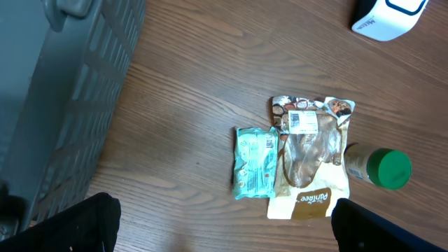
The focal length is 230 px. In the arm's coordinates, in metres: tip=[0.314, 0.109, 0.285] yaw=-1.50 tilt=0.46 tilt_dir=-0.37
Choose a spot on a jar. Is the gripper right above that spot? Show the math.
Jar: at (380, 165)
Spot straight below the gripper: (187, 139)
Offset right in the picture ≈ 0.302 m
Offset up in the picture ≈ -0.036 m
Picture right, in the arm's axes = (cos(yaw), sin(yaw)) = (cos(-1.50), sin(-1.50)) = (0.071, -0.997)
Picture up, in the arm's axes = (-sin(yaw), cos(yaw)) = (0.997, 0.071)
Move = offset right * picture right + offset up * picture up = 0.302 * (0.071, -0.997) + (-0.036) * (0.997, 0.071) = (-0.014, -0.304) m
New position = tip + move = (0.314, 0.109) + (-0.014, -0.304) = (0.300, -0.195) m
Distance to move = sqrt((-0.014)^2 + (-0.304)^2) = 0.304 m
Lined up (within 0.02 m)? 0.304 >= 0.02, so no
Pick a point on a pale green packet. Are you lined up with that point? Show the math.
Pale green packet: at (257, 141)
Spot straight below the gripper: (187, 139)
Offset right in the picture ≈ 0.114 m
Offset up in the picture ≈ -0.001 m
Picture right, in the arm's axes = (cos(yaw), sin(yaw)) = (cos(-1.50), sin(-1.50)) = (0.071, -0.997)
Picture up, in the arm's axes = (-sin(yaw), cos(yaw)) = (0.997, 0.071)
Move = offset right * picture right + offset up * picture up = 0.114 * (0.071, -0.997) + (-0.001) * (0.997, 0.071) = (0.007, -0.114) m
New position = tip + move = (0.314, 0.109) + (0.007, -0.114) = (0.321, -0.005) m
Distance to move = sqrt(0.007^2 + (-0.114)^2) = 0.114 m
Lined up (within 0.02 m)? 0.114 >= 0.02, so no
